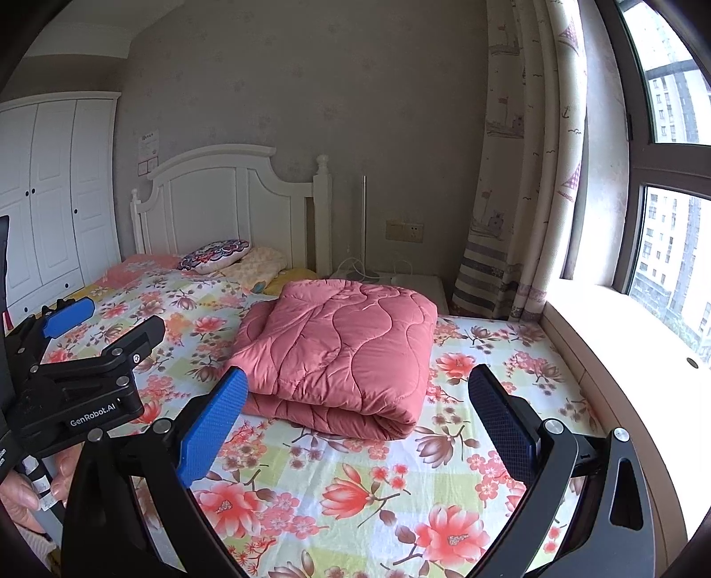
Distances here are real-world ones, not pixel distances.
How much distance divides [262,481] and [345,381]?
0.156 meters

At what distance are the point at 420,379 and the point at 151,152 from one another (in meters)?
2.160

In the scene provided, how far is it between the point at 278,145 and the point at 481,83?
41.36 inches

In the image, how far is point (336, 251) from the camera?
4.440ft

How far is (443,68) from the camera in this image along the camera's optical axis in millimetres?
911

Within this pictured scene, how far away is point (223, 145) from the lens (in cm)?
120.8

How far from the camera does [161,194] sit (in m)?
1.393

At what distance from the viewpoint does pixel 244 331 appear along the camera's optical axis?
1.286ft

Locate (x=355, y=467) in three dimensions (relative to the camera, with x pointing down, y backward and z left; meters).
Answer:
(0.200, -0.273, 0.001)

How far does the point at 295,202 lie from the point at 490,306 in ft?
3.242

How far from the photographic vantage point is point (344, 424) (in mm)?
303

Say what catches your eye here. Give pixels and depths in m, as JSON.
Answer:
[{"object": "headboard", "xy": [213, 195], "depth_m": 1.331}, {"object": "folded pink quilt", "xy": [342, 351], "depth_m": 0.309}, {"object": "floral bed", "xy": [365, 479], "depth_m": 0.258}]

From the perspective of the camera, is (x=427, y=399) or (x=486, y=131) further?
(x=486, y=131)

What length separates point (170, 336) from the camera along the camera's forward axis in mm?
485

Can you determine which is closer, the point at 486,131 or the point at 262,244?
the point at 486,131

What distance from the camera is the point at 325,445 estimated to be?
30.2 centimetres

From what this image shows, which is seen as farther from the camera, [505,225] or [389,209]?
[389,209]

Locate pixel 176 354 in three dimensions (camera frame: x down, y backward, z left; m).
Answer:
(0.118, -0.447, 0.354)
